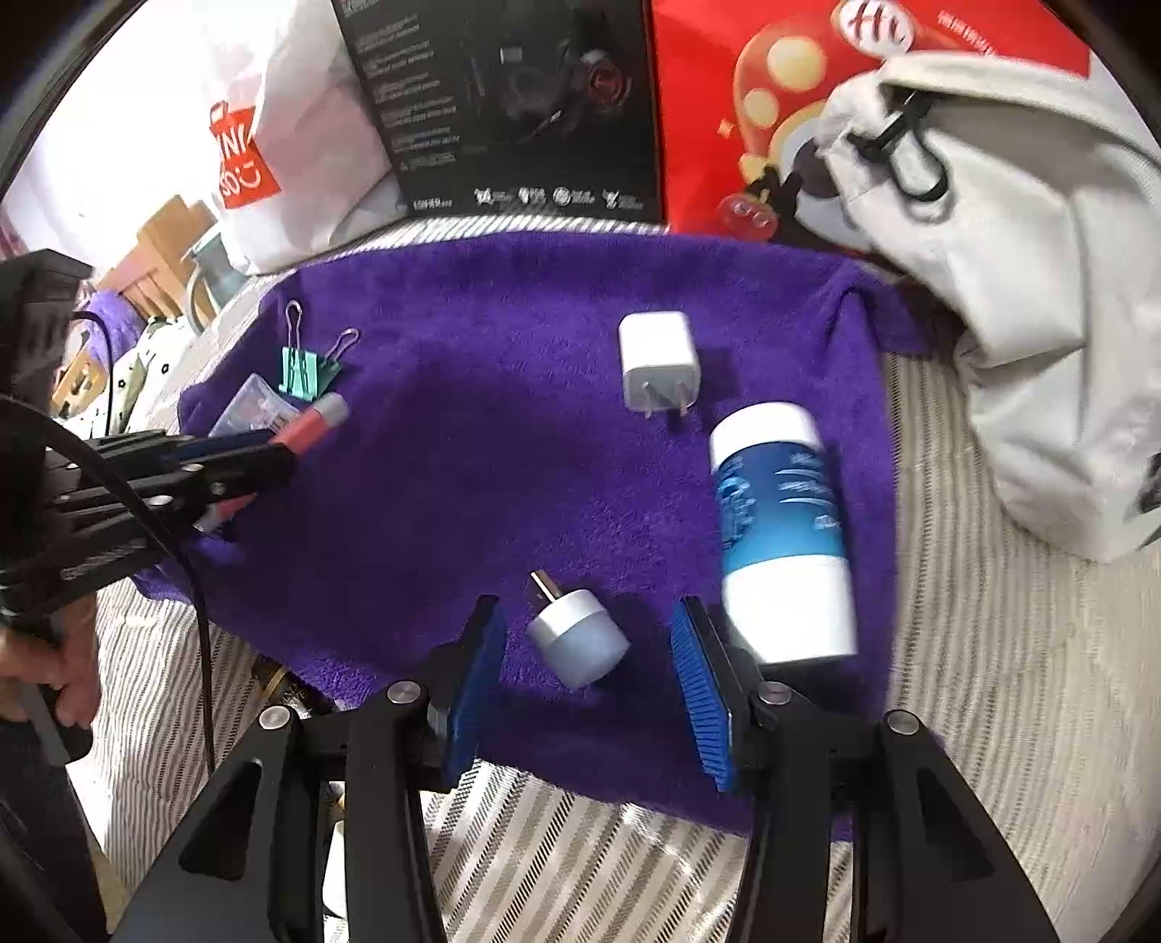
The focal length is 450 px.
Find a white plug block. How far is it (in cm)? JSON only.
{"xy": [659, 355], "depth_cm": 15.2}
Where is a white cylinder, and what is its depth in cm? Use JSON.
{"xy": [788, 600], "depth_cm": 9.9}
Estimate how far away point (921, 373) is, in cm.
17.1
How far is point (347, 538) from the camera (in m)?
0.165
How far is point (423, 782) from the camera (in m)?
0.062
